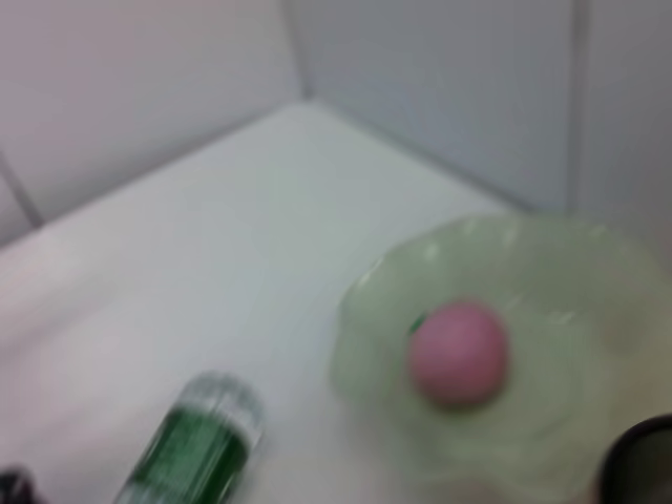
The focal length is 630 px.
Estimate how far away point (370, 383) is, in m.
0.40
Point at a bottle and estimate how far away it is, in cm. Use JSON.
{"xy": [194, 459], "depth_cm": 36.7}
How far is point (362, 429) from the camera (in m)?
0.42
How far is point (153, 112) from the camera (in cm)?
74.6
